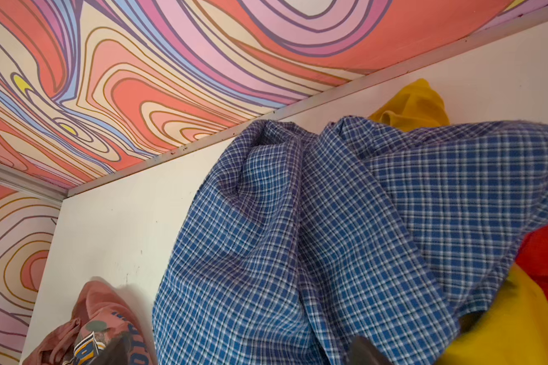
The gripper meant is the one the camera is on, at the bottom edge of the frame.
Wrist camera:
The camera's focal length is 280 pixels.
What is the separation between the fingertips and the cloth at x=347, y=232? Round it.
Approximately 13cm
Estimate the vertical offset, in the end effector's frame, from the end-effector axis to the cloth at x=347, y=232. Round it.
2cm down
